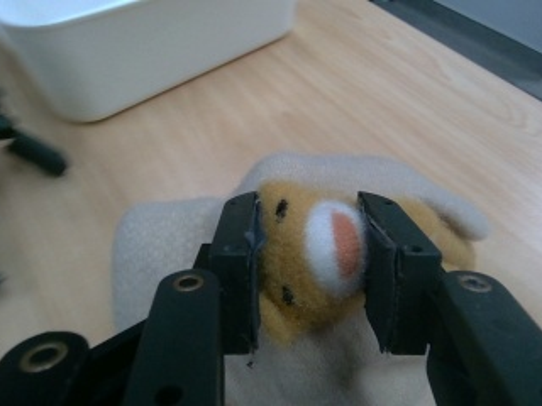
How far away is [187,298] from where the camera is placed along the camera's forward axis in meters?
0.065

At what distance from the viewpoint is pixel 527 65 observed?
5.250 ft

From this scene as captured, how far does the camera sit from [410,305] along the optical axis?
76 millimetres

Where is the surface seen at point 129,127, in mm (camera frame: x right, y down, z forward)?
(-122, -65, 318)

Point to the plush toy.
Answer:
[317, 254]

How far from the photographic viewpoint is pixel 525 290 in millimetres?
237

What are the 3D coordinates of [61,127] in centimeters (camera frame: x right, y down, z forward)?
(-17.8, -6.4, 31.5)

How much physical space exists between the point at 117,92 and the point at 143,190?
92mm

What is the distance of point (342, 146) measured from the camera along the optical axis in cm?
30.9

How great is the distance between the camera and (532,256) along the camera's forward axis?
252 millimetres

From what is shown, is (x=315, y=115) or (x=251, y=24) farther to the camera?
(x=251, y=24)

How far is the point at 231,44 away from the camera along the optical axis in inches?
13.98

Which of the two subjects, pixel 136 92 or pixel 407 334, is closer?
pixel 407 334

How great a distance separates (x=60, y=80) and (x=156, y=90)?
0.259 ft

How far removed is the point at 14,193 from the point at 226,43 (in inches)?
8.67

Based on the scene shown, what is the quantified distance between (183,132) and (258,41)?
13.6 centimetres

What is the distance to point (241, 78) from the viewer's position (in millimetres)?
358

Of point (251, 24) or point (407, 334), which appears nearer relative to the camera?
point (407, 334)
